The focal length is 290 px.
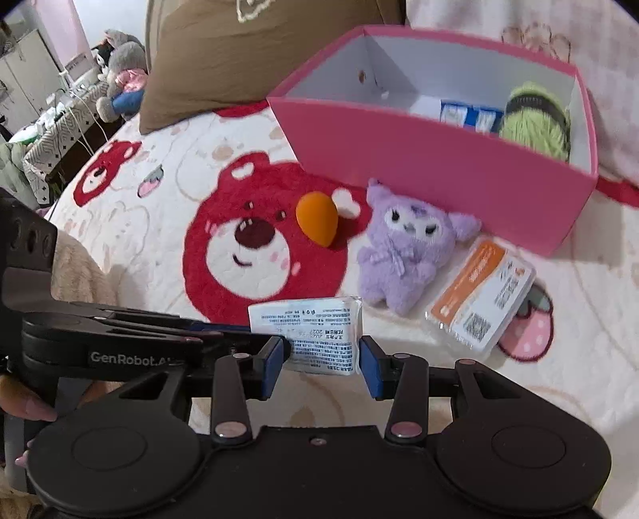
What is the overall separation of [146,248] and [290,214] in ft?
0.717

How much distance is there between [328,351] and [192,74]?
1.977 ft

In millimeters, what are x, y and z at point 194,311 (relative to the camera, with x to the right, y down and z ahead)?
(-127, 36, 287)

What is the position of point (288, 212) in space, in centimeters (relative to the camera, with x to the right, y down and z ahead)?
(-3.1, -6.9, 31.5)

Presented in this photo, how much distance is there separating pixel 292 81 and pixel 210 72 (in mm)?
318

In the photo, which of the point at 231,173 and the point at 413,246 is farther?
the point at 231,173

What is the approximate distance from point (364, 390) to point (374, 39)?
41.3 cm

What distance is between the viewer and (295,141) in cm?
28.5

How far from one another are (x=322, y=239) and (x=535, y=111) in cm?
24.9

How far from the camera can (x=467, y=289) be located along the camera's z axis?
19.5cm

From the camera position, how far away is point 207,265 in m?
0.311

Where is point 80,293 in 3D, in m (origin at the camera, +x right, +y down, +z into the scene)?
(-0.267, 0.019, 0.255)

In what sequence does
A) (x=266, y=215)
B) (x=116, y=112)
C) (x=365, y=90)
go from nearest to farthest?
(x=266, y=215)
(x=365, y=90)
(x=116, y=112)

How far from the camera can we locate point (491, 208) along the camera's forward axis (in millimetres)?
207

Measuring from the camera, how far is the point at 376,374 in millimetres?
99

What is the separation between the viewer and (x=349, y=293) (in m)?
0.255

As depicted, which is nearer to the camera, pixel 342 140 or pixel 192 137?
pixel 342 140

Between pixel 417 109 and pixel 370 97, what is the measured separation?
0.076 metres

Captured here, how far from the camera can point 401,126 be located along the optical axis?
0.191 meters

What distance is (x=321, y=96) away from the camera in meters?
0.299

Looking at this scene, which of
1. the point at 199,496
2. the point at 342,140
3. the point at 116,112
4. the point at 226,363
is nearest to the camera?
the point at 199,496

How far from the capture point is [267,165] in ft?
1.199

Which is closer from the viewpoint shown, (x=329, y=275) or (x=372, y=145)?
(x=372, y=145)
